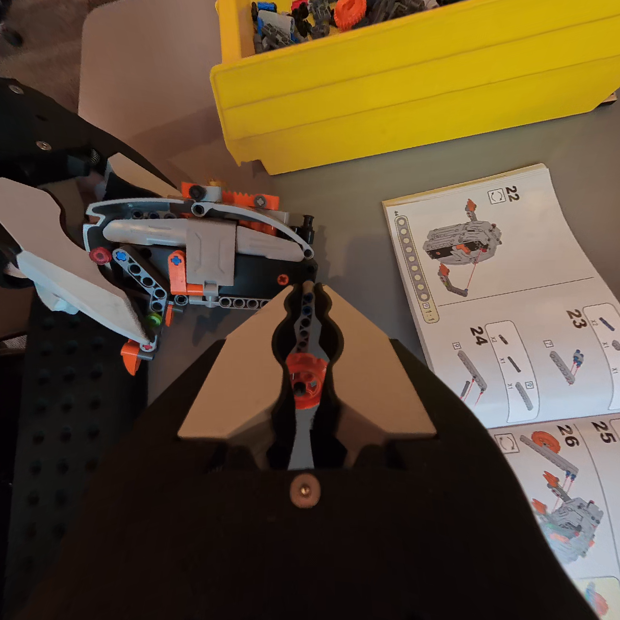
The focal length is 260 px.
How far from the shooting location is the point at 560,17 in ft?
0.43

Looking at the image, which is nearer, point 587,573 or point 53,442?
point 587,573

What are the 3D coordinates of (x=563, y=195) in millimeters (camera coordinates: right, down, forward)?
(194, -88, 199)

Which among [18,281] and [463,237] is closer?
[18,281]

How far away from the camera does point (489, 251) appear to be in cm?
19.5

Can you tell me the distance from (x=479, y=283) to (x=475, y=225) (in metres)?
0.05

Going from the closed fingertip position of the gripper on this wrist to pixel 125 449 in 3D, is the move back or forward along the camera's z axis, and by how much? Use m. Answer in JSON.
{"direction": "back", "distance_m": 0.092}

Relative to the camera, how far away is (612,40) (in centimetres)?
14.9

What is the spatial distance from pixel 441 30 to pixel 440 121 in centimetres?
7.1

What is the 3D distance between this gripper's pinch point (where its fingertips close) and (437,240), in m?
0.12

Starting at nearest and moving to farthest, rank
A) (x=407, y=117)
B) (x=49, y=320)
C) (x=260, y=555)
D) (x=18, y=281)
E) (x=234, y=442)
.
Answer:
(x=260, y=555) < (x=234, y=442) < (x=18, y=281) < (x=407, y=117) < (x=49, y=320)

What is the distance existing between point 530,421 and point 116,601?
0.23 metres

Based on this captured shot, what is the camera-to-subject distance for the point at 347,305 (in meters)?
0.12

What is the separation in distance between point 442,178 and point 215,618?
0.26 m

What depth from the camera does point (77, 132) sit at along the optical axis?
0.16 metres

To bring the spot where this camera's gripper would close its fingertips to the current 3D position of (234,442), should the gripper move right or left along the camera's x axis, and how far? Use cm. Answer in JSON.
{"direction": "left", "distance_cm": 1.7}

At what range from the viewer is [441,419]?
0.221ft

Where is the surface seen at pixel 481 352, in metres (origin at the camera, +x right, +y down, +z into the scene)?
(0.113, 0.028, 0.171)

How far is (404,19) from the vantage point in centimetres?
12.4

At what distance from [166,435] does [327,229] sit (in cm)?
19.2

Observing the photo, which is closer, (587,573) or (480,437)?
(480,437)

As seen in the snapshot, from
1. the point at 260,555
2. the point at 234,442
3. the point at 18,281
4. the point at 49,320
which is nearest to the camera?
the point at 260,555

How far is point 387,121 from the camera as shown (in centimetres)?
18.9

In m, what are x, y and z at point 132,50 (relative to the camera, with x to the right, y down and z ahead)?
(-0.195, -0.285, 0.286)

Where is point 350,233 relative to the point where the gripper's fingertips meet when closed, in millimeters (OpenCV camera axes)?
(35, -51, 64)

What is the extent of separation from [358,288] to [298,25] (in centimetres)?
26.1

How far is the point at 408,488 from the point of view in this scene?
51 mm
